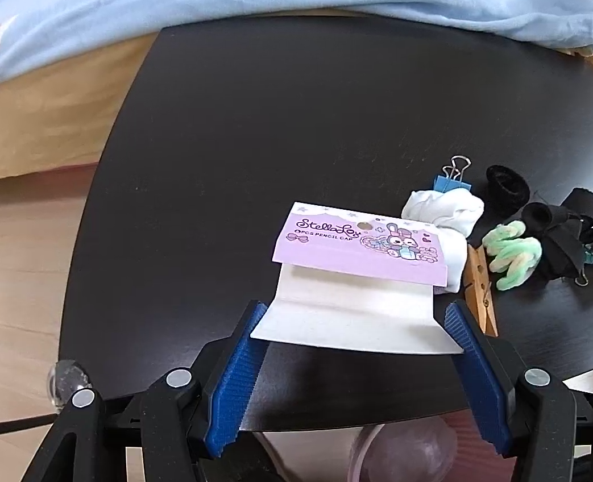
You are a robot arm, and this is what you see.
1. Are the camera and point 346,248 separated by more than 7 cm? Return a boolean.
true
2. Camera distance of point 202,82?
around 28.7 cm
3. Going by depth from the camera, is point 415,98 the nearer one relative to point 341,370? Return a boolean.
false
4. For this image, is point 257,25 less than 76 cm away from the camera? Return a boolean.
true
